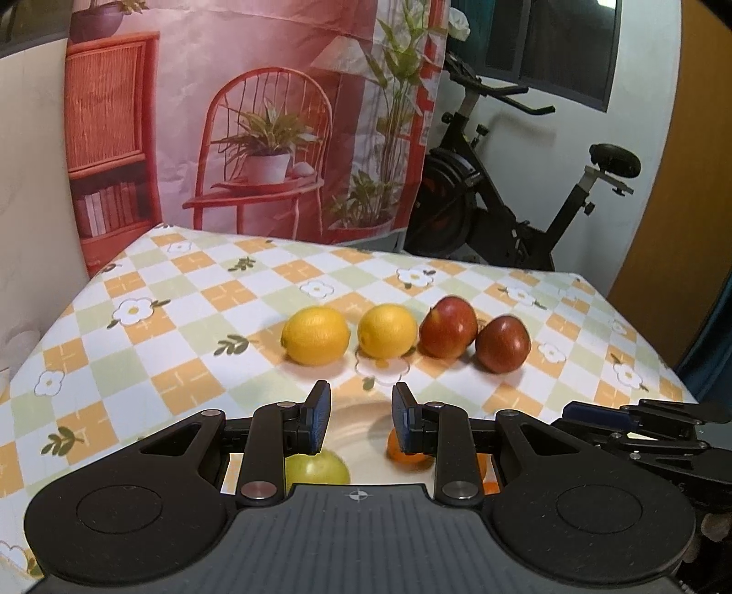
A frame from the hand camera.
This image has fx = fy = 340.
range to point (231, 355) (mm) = 321
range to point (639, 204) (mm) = 998
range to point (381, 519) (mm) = 53
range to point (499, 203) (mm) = 1239
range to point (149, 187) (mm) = 642
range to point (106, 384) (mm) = 255
